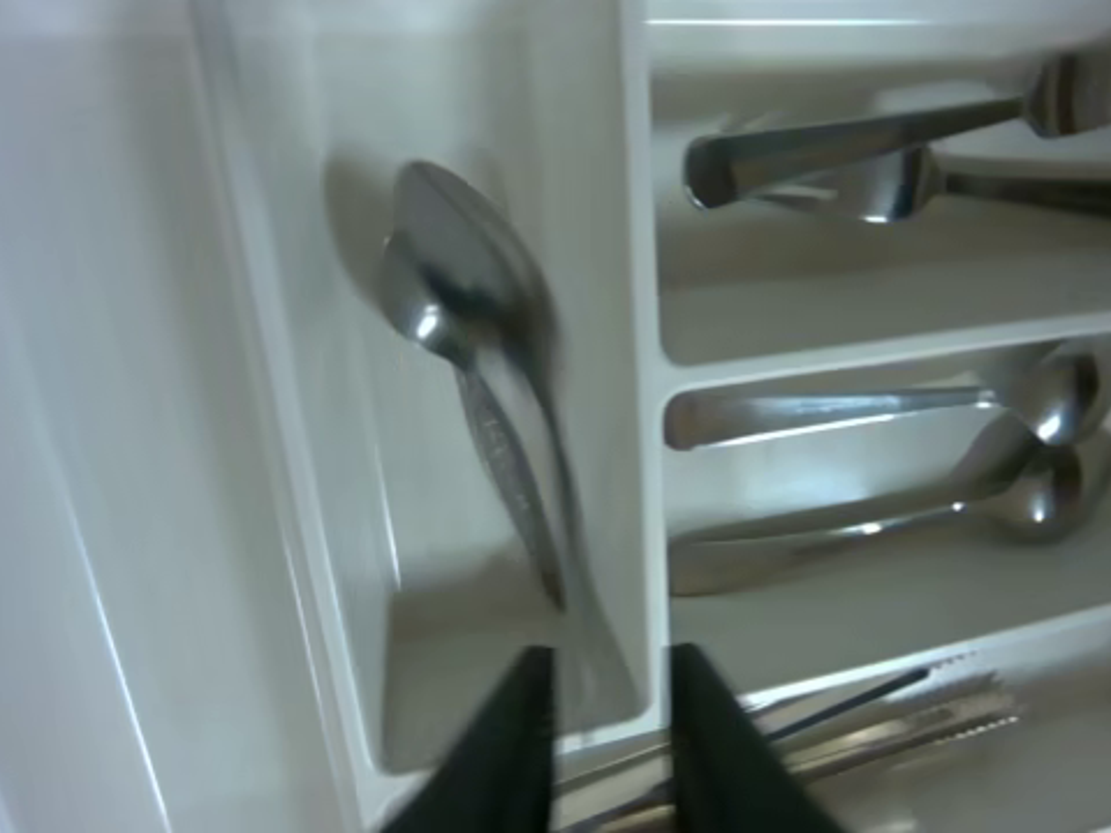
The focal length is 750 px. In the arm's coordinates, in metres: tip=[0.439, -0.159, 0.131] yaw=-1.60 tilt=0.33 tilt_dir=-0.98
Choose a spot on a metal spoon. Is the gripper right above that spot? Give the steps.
Metal spoon: pixel (876, 193)
Going straight down, the gripper lands at: (491, 412)
Gap right in the image ≈ 0.113 m
Gap up in the image ≈ 0.064 m
Image right, in the arm's axes = (cos(yaw), sin(yaw)) = (cos(-1.60), sin(-1.60)) = (-0.029, -1.000)
Image up, in the arm's axes = (-sin(yaw), cos(yaw)) = (1.000, -0.029)
Move = gap right × image right + gap up × image up = 0.113 × (-0.029, -1.000) + 0.064 × (1.000, -0.029) = (0.061, -0.115) m
Target = tip + move = (0.439, -0.159) + (0.061, -0.115) = (0.500, -0.274) m
Length of the move = √(0.061² + (-0.115)²) = 0.130 m
Lined up (within 0.02 m)? 0.130 ≥ 0.02, so no
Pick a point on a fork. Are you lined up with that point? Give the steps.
Fork: pixel (1102, 84)
Going straight down, the gripper lands at: (491, 412)
Gap right in the image ≈ 0.201 m
Gap up in the image ≈ 0.101 m
Image right, in the arm's axes = (cos(yaw), sin(yaw)) = (cos(-1.60), sin(-1.60)) = (-0.029, -1.000)
Image up, in the arm's axes = (-sin(yaw), cos(yaw)) = (1.000, -0.029)
Move = gap right × image right + gap up × image up = 0.201 × (-0.029, -1.000) + 0.101 × (1.000, -0.029) = (0.095, -0.204) m
Target = tip + move = (0.439, -0.159) + (0.095, -0.204) = (0.534, -0.363) m
Length of the move = √(0.095² + (-0.204)²) = 0.225 m
Lined up (within 0.02 m)? 0.225 ≥ 0.02, so no
